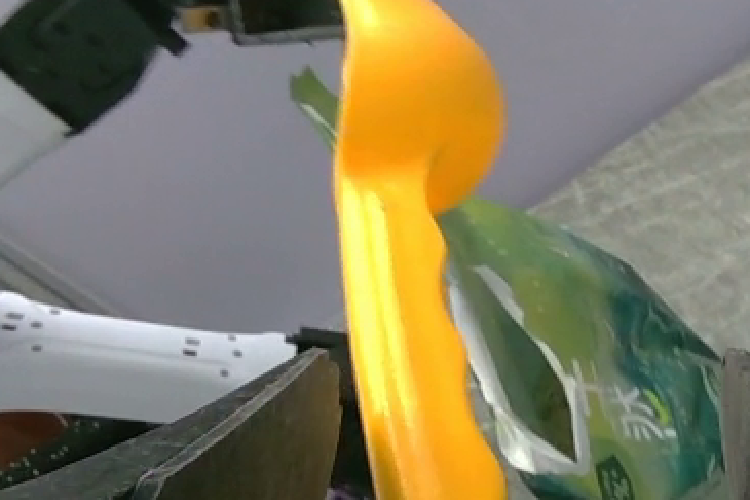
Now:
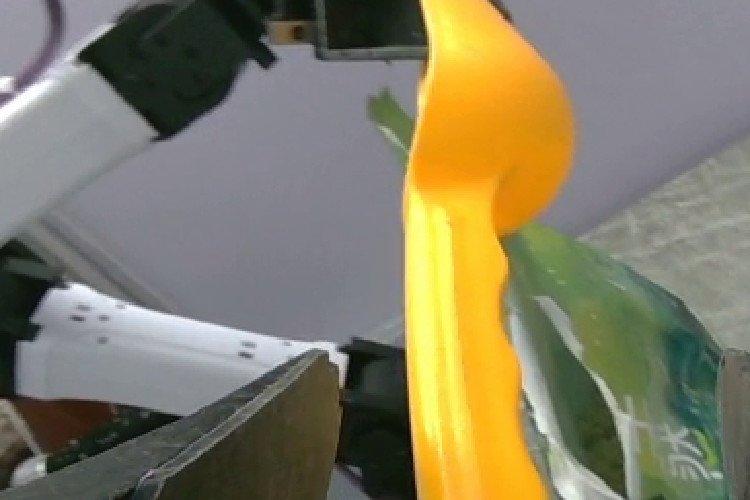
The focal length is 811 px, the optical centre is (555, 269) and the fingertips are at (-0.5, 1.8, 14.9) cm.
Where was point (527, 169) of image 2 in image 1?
[457, 147]
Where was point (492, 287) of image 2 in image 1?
[431, 268]
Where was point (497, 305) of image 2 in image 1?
[438, 286]
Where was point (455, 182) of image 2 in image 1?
[385, 165]
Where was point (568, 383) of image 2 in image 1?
[519, 356]
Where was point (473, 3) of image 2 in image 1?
out of view
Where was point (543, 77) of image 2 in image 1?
[466, 51]
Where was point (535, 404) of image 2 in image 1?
[481, 376]
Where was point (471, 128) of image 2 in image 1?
[397, 109]
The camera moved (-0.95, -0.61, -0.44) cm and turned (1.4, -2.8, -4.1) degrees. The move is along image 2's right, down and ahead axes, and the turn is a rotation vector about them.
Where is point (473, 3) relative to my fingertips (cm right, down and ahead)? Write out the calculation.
Match in image 1: out of view, so can't triangulate
Estimated depth ≈ 22.5 cm
Right of the camera = (x - centre x) * depth / focal length = (473 - 555) * 22.5 / 811 = -2.3 cm
Down from the camera = (y - centre y) * depth / focal length = (3 - 269) * 22.5 / 811 = -7.4 cm
From the fingertips = (right, down, depth) - fingertips = (-2.3, -7.4, 22.5) - (-0.5, 1.8, 14.9) = (-1.8, -9.2, 7.6) cm
Between the fingers? no
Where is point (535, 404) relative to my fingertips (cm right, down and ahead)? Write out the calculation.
Match in image 1: (481, 376)
Lens distortion: small
With the camera's turn undone = (481, 376) rotated by (-1.4, 2.8, 4.1) degrees = (512, 392)
Shift in x = 512 - 535 = -23 px
Pixels from centre = 512 - 555 = -43 px
Depth = (focal length * move right - pixels from centre * move ahead) / shift = (811 * (-0.95) - (-43) * (-0.44)) / (-23) = (-770.45 - 18.92) / (-23) = -789.37 / (-23) = 34.3 cm
Right of the camera = (x - centre x) * depth / focal length = (535 - 555) * 34.3 / 811 = -0.8 cm
Down from the camera = (y - centre y) * depth / focal length = (404 - 269) * 34.3 / 811 = 5.7 cm
From the fingertips = (right, down, depth) - fingertips = (-0.8, 5.7, 34.3) - (-0.5, 1.8, 14.9) = (-0.3, 3.9, 19.4) cm
Between the fingers? no
